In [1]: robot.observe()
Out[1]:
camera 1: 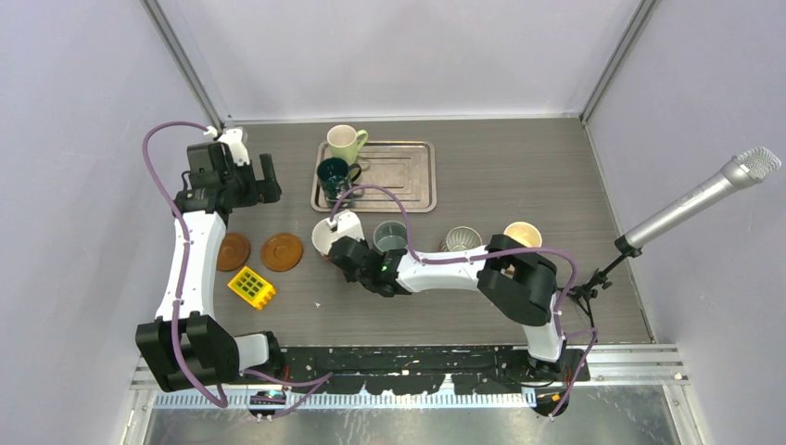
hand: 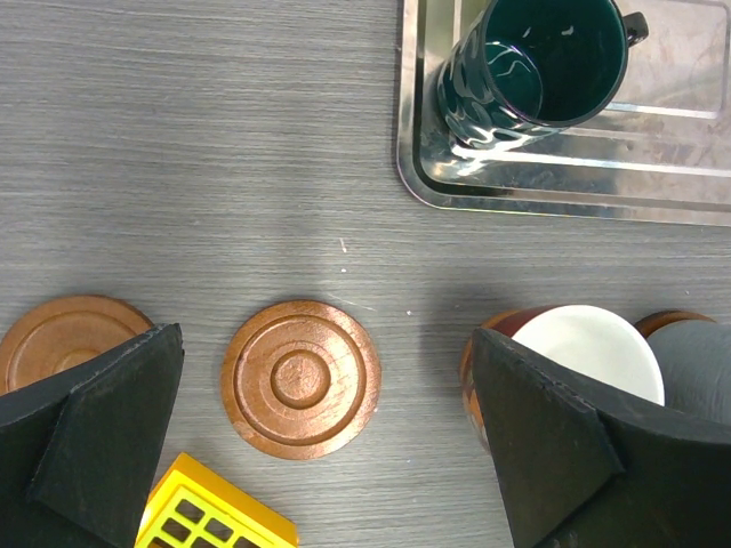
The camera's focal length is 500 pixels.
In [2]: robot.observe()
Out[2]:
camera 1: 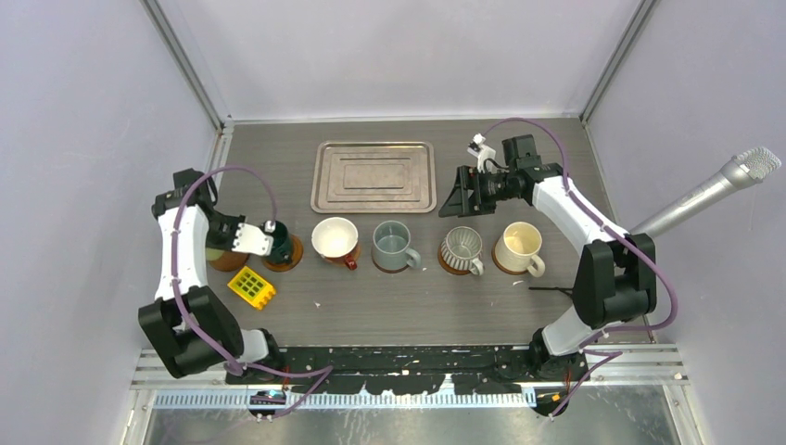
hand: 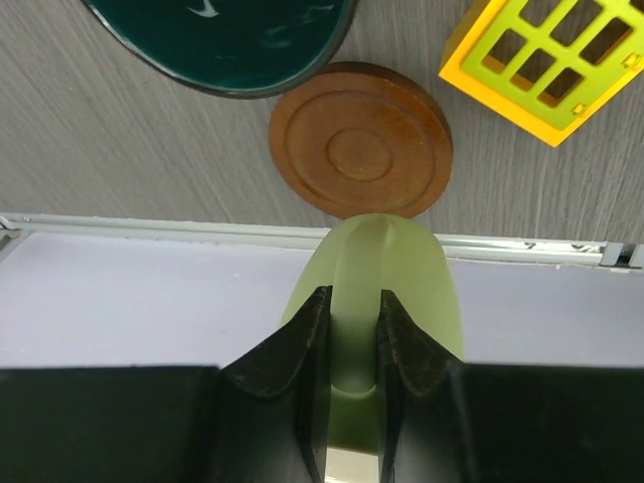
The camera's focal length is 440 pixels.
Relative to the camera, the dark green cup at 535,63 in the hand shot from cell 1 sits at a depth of 35.5cm.
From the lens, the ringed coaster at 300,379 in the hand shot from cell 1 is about 33.6cm away.
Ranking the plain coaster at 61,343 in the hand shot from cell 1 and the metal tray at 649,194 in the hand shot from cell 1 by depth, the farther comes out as the metal tray.
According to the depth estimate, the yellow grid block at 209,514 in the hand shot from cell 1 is 29.9cm from the camera.
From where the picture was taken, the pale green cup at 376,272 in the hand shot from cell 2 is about 13.8cm away.
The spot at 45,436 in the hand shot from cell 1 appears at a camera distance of 7.6cm.
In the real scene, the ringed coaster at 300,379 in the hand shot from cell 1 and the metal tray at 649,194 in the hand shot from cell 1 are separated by 29.8cm, point to point.
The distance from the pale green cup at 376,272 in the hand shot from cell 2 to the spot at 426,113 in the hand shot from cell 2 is 12.0cm.
